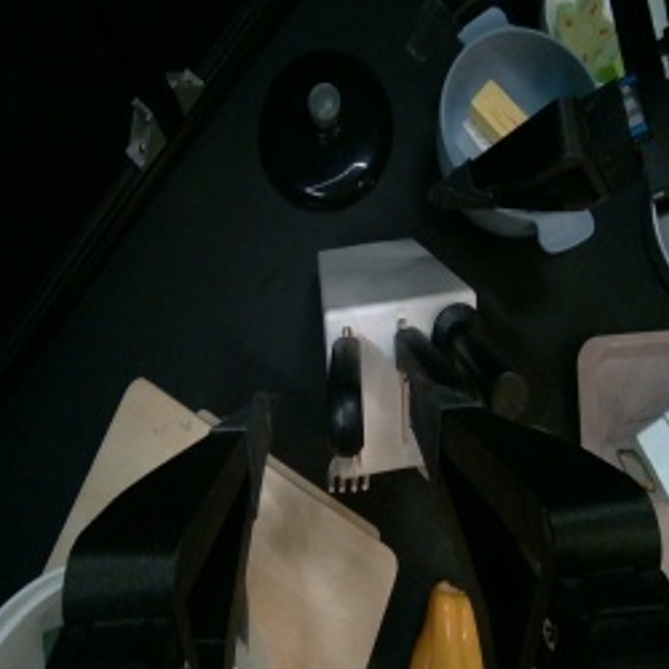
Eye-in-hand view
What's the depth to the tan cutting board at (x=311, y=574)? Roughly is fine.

The depth at the tan cutting board at (x=311, y=574) is 191 millimeters.

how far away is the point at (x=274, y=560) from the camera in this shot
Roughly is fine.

Judging by eye, the point at (x=274, y=560) is 192 millimeters from the camera.

